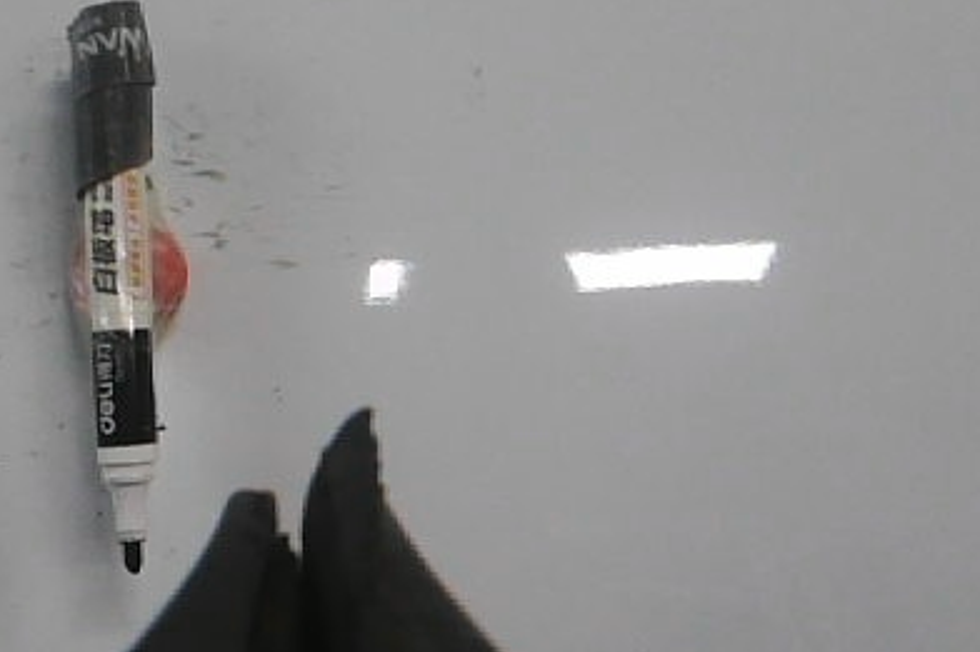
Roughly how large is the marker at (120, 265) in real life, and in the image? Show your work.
Real span ≈ 13.9 cm
Edges: (108, 4), (135, 570)
Span in pixels = √((135 − 108)² + (570 − 4)²) = 567 px
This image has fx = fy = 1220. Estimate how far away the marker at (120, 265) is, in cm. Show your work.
Distance = focal length × real span / span in pixels = 1220 × 13.9 / 567 = 29.9 cm
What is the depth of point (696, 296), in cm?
32.6
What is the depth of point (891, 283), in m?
0.33
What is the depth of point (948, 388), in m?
0.33
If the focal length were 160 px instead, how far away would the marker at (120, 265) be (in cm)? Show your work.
Distance = focal length × real span / span in pixels = 160 × 13.9 / 567 = 3.9 cm
